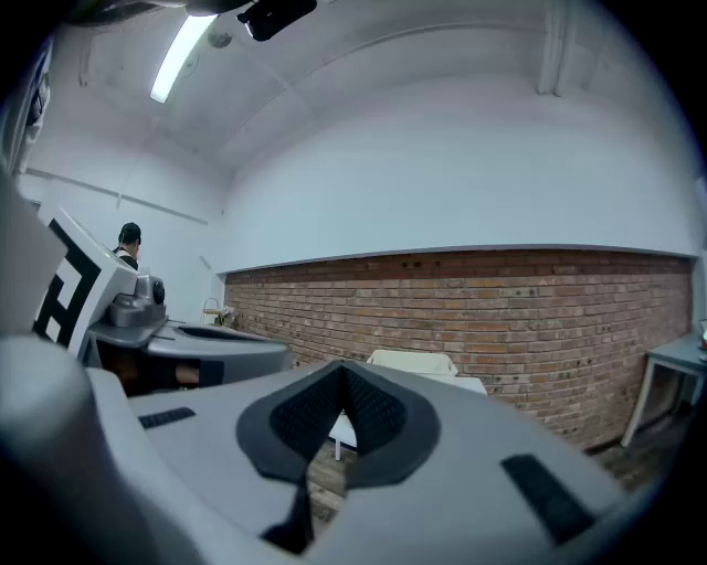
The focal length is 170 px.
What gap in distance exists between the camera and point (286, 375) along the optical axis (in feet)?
0.277

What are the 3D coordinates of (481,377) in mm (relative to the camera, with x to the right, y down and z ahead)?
(704, 510, 672)

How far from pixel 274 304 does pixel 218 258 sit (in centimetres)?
127.8

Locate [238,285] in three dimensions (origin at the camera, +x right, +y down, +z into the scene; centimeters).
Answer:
(-134.4, 4.3, 183.0)

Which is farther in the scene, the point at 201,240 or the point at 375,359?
the point at 201,240

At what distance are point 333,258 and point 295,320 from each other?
23.99 inches

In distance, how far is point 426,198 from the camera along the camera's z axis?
2.557 feet

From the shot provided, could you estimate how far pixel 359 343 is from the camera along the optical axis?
3.373ft

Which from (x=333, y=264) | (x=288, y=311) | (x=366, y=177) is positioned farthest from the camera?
(x=288, y=311)

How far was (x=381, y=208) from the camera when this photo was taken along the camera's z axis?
0.894 meters

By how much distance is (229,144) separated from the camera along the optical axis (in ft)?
5.446

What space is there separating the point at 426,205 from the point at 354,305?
28.69 inches

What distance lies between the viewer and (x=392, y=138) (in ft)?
2.924

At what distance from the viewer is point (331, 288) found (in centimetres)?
117.5

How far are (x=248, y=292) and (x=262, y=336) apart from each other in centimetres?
53.1

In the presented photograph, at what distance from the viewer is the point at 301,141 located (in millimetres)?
1354

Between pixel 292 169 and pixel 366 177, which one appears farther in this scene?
pixel 292 169

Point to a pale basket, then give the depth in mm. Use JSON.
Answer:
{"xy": [413, 361], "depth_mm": 748}
